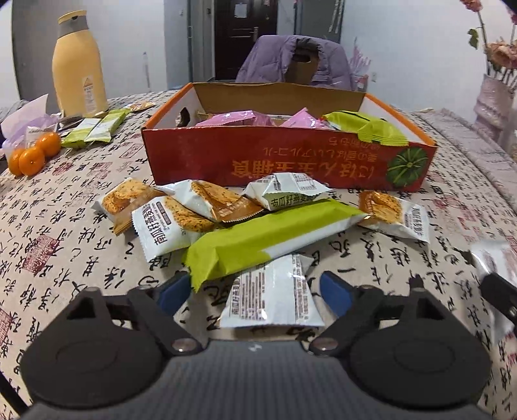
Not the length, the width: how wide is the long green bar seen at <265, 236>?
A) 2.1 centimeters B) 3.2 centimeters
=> B
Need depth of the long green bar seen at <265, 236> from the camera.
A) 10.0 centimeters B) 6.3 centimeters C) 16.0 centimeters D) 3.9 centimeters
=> C
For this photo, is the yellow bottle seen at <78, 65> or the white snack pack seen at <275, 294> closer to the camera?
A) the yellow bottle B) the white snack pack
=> B
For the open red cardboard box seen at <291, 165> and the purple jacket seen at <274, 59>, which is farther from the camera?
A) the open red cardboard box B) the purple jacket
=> B
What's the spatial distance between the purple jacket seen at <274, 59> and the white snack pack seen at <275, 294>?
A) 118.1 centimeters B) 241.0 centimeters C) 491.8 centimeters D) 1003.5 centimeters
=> A
